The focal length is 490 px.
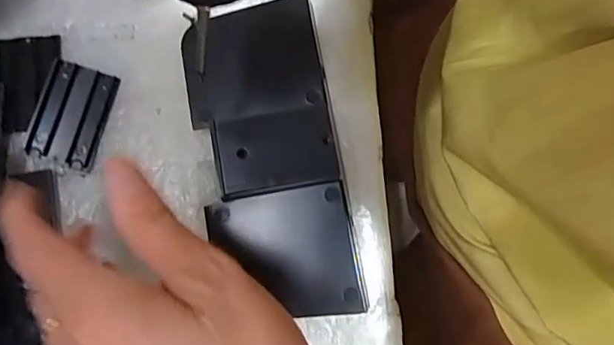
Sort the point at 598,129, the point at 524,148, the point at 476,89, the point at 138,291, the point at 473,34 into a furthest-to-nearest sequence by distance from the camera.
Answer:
the point at 473,34, the point at 476,89, the point at 524,148, the point at 598,129, the point at 138,291

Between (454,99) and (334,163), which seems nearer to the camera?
(334,163)

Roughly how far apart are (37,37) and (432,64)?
0.884ft

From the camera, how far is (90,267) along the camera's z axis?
0.515ft

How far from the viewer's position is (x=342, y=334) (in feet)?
0.841

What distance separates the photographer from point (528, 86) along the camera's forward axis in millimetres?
210

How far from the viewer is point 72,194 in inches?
10.34

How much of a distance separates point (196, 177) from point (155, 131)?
3.5cm

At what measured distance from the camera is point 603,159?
18.1 centimetres

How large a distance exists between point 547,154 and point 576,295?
10.6 centimetres

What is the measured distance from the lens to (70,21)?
10.86 inches

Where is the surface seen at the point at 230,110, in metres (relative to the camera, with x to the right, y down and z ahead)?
(-0.040, -0.032, 0.253)

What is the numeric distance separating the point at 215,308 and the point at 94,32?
200 millimetres

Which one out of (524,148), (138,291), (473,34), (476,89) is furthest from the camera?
(473,34)

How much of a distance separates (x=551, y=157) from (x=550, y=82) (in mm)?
30

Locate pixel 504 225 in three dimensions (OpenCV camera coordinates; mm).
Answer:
(116, 31, 296)

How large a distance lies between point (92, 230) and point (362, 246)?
0.137 metres

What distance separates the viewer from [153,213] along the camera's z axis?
0.555ft

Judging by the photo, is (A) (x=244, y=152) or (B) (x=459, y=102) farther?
(B) (x=459, y=102)

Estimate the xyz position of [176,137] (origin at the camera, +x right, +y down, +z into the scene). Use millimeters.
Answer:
(-73, -20, 269)

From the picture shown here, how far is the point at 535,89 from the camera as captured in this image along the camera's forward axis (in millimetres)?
207

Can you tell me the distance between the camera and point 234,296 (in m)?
0.155

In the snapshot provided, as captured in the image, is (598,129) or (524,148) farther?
(524,148)
